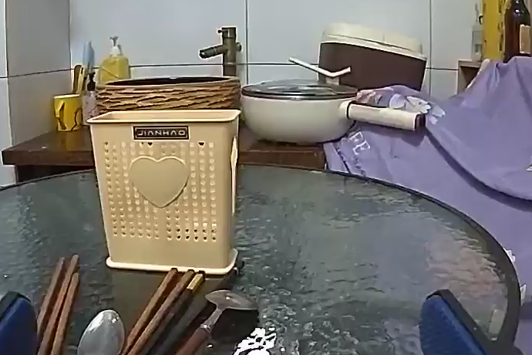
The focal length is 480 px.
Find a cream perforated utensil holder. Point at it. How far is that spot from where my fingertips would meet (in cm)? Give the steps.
Where the fingertips would meet: at (228, 286), depth ≈ 12.9 cm
Cream perforated utensil holder: at (167, 167), depth ≈ 44.4 cm
Forward = object depth − fingertip depth = 44.4 − 12.9 = 31.5 cm
Right of the fingertips ≈ -5.5 cm
Down from the fingertips ≈ -2.5 cm
Distance = √(forward² + right² + down²) = √(31.5² + (-5.5)² + (-2.5)²) = 32.1 cm
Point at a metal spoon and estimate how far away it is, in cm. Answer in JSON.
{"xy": [102, 338], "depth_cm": 32.2}
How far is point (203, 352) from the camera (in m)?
0.34
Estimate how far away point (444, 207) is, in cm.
64.5
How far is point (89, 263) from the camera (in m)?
0.49
